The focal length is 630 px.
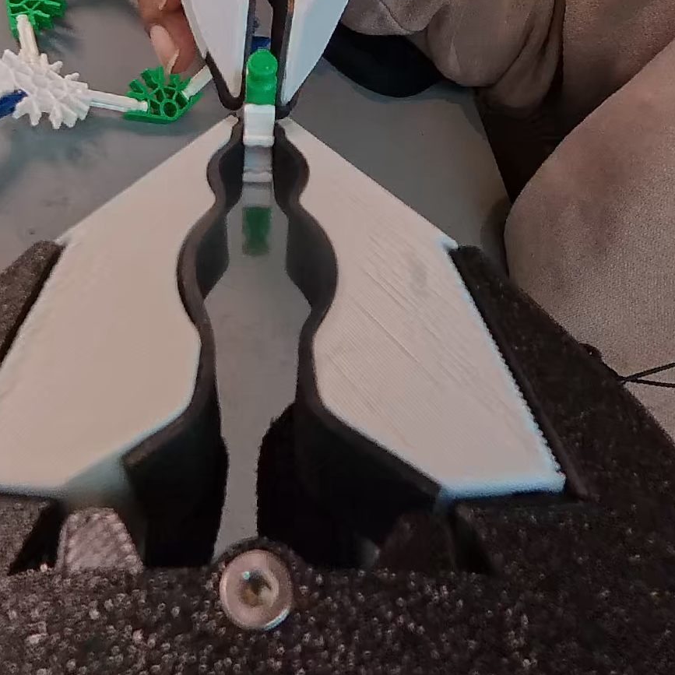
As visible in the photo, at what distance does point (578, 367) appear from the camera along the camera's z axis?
8.4 cm

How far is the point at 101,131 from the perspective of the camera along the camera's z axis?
0.23 metres

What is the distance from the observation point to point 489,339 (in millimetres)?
86

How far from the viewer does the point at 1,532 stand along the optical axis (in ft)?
0.20

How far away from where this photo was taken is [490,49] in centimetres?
35.0

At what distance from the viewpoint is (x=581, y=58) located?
0.35 m
